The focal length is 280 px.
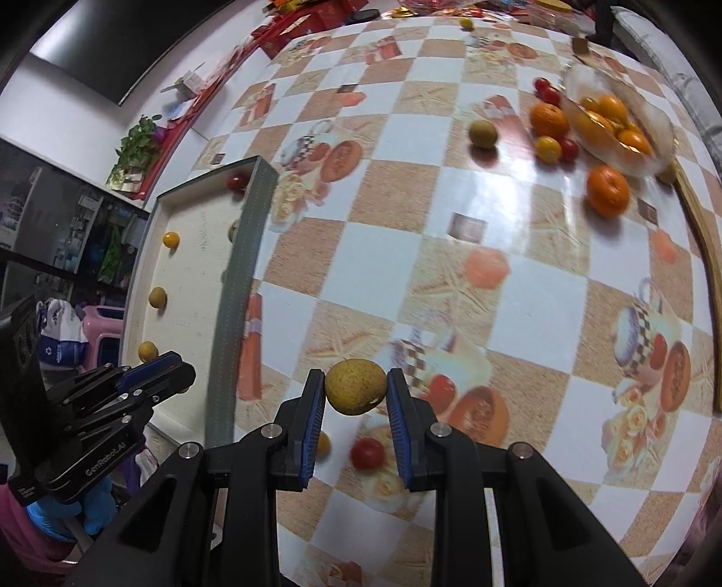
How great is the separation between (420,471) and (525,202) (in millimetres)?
190

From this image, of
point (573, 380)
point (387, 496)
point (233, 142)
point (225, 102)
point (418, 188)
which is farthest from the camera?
point (225, 102)

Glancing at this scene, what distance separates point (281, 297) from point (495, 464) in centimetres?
19.9

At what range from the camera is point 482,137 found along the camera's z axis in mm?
169

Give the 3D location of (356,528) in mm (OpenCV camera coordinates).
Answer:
(2, 165, 161)

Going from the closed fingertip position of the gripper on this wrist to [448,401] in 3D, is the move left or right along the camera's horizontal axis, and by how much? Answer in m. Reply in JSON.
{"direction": "right", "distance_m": 0.058}

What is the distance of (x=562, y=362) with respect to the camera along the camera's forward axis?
136mm

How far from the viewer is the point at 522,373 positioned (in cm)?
14.6

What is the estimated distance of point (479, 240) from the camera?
0.568 feet

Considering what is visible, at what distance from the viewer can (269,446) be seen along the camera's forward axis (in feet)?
0.22

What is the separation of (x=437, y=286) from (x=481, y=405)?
0.08 m

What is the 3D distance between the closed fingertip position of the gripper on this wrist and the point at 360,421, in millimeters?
65

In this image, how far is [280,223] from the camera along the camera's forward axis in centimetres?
24.5

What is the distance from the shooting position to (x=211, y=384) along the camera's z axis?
0.20 metres

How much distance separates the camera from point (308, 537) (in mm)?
171

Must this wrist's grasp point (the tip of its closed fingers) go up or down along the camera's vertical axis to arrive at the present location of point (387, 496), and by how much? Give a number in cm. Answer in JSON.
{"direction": "down", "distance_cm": 9.4}

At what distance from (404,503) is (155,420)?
0.876 feet

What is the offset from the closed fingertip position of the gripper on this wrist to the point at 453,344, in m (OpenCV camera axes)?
(0.062, -0.014, 0.038)

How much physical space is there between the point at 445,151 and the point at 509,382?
183 millimetres

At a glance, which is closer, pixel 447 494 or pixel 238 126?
pixel 447 494

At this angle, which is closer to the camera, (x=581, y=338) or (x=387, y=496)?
(x=581, y=338)

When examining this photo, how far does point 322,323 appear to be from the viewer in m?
0.20

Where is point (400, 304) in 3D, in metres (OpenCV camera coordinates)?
(0.031, -0.002, 0.186)

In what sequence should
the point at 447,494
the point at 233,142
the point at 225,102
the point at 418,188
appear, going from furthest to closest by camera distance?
the point at 225,102
the point at 233,142
the point at 418,188
the point at 447,494

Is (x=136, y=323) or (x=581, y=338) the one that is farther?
(x=136, y=323)

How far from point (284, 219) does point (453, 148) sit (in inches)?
6.45

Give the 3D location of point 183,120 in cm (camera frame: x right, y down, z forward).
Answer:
(-100.1, -110.3, 111.9)
